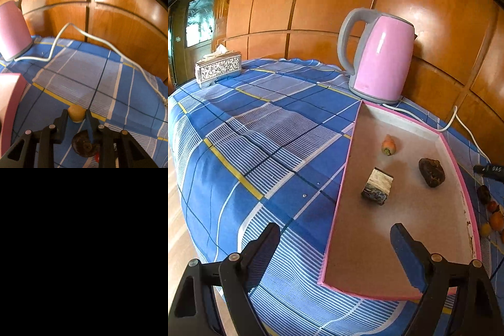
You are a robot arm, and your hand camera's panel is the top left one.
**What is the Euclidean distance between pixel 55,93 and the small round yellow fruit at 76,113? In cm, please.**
6.1

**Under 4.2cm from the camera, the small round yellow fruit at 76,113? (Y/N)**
N

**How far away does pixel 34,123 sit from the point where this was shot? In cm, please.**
10.2

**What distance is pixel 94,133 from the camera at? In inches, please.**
2.6

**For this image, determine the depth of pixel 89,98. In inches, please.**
5.6

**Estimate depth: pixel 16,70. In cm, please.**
16.2

